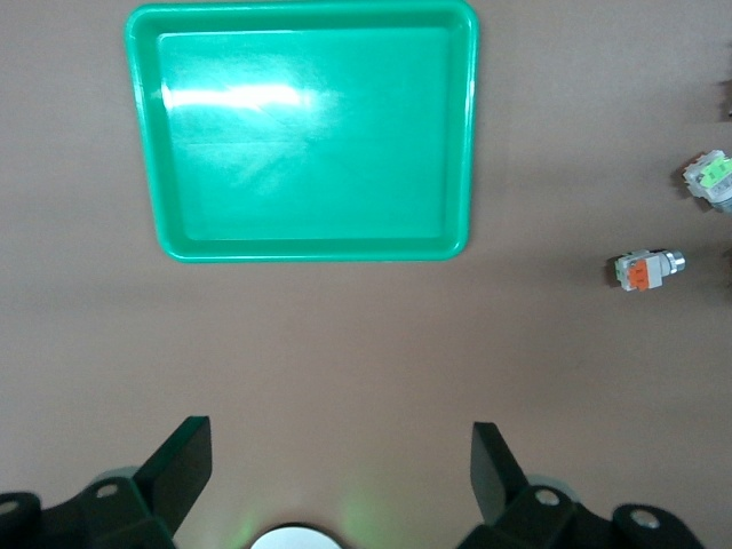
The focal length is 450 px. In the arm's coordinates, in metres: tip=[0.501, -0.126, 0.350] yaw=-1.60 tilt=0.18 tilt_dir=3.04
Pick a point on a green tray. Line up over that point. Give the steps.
Green tray: at (305, 126)
Spot straight below the gripper: (364, 254)
Error right in the image ≈ -0.058 m
Error up in the image ≈ 0.135 m
Image right, in the arm's axes = (cos(yaw), sin(yaw)) = (cos(-1.60), sin(-1.60)) = (-0.029, -1.000)
Image up, in the arm's axes = (-sin(yaw), cos(yaw)) = (1.000, -0.029)
Move = error right × image right + error up × image up = -0.058 × (-0.029, -1.000) + 0.135 × (1.000, -0.029) = (0.137, 0.054) m
New position = tip + move = (0.501, -0.126) + (0.137, 0.054) = (0.638, -0.072) m
Length of the move = √(0.137² + 0.054²) = 0.147 m
Lined up to begin with (within 0.02 m)? 0.147 ≥ 0.02, so no
